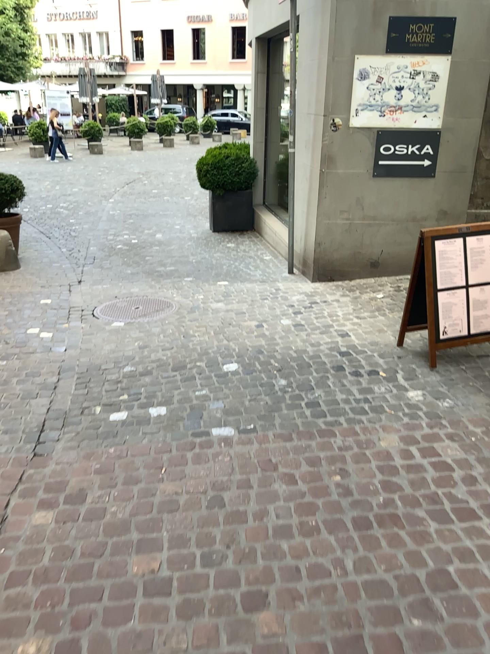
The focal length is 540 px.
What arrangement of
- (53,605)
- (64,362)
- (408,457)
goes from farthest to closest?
(64,362)
(408,457)
(53,605)

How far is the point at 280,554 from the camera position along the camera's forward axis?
1952 millimetres

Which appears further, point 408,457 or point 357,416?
point 357,416

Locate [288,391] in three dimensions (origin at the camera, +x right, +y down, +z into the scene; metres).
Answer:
(0.26, 0.41, 3.17)

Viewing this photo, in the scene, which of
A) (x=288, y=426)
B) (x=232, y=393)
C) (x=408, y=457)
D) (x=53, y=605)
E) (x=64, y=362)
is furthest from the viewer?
(x=64, y=362)

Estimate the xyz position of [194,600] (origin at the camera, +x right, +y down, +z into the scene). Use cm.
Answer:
(-16, 91, 177)

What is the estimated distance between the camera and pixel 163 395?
3156mm

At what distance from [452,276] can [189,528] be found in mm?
2264

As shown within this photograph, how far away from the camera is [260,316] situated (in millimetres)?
4355

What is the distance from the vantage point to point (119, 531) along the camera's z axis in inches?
82.6

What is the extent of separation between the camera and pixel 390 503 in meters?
2.19

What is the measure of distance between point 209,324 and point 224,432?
62.0 inches

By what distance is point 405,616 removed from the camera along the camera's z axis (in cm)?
169

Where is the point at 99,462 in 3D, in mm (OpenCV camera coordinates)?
(-673, 664, 2539)

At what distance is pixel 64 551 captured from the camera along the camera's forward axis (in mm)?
2006

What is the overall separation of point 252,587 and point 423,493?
851mm

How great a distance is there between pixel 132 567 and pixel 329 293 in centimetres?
335

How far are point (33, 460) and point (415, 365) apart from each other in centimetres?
229

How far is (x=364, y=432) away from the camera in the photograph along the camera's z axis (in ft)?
8.84

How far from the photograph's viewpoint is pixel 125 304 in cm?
476

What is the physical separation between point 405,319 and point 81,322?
2487mm

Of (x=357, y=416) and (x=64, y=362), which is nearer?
(x=357, y=416)

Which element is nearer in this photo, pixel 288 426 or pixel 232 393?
pixel 288 426
